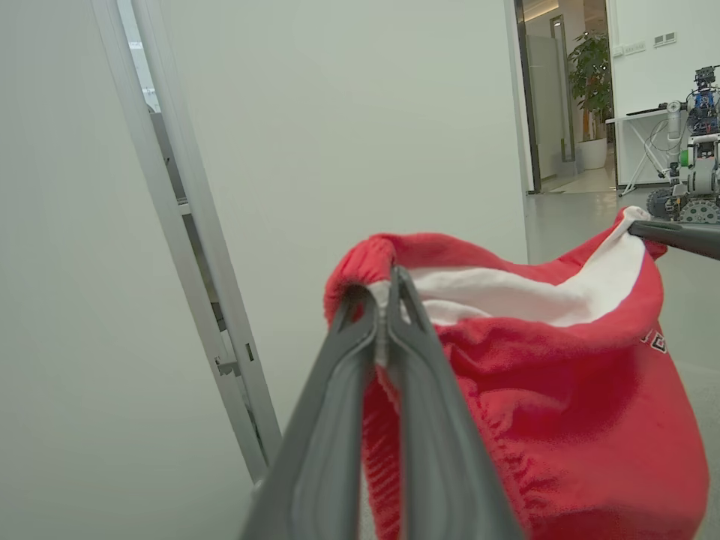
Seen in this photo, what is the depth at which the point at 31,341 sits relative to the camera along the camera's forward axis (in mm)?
483

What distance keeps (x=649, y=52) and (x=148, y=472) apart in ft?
12.12

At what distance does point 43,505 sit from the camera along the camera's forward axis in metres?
0.51

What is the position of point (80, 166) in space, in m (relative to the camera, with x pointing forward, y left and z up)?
(0.465, 0.359, 0.134)

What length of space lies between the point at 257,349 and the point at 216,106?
0.41 m

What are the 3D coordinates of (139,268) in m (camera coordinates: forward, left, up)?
(0.536, 0.320, 0.003)

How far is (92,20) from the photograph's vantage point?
1.463ft

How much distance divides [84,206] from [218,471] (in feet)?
1.60

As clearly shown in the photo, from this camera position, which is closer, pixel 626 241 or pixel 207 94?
pixel 626 241

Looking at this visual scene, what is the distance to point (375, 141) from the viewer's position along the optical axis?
0.70 meters

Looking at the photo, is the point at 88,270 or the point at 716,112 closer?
the point at 88,270

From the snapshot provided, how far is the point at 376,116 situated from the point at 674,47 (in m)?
3.04

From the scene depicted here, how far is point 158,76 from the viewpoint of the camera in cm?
50.3

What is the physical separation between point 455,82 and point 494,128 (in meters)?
0.16

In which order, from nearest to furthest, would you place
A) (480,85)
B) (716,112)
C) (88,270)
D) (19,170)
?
(19,170) < (88,270) < (480,85) < (716,112)

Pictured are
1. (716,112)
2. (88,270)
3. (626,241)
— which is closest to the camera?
(626,241)

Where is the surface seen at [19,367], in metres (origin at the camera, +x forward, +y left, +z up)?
(0.479, 0.448, -0.130)

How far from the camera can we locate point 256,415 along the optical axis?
68.7 centimetres

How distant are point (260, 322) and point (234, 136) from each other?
32.0cm

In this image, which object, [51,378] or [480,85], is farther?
[480,85]

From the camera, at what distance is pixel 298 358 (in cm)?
72.1

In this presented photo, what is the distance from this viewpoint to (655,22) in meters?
2.42

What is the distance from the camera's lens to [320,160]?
2.171 feet
